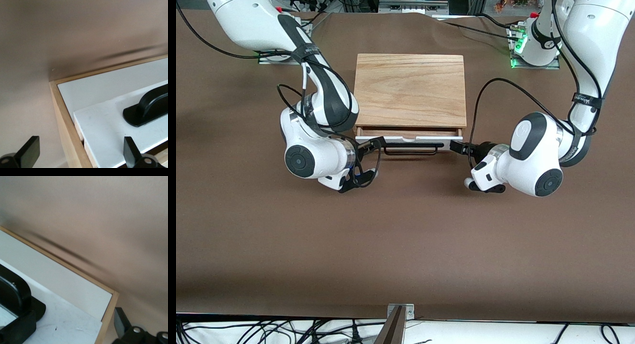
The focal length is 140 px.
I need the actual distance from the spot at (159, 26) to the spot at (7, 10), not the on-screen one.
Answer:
~30.6 cm
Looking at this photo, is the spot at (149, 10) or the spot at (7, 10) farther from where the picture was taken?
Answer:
the spot at (149, 10)
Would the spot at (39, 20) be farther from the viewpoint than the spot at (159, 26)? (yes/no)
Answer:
no
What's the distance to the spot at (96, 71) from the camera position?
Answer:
~31.9 cm
